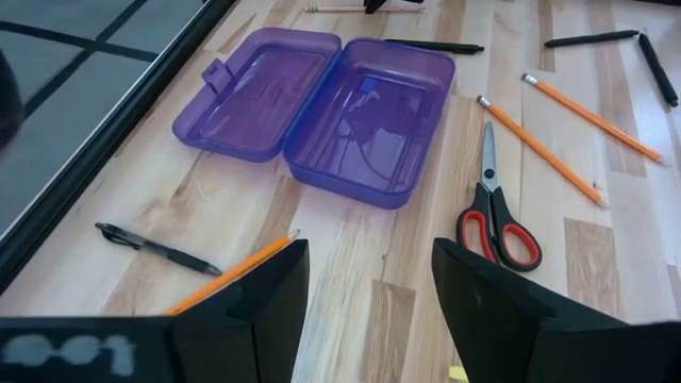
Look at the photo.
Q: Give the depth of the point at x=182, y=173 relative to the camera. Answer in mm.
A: 374 mm
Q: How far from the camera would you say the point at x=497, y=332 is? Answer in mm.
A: 71 mm
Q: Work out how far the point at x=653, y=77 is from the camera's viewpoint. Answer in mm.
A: 455 mm
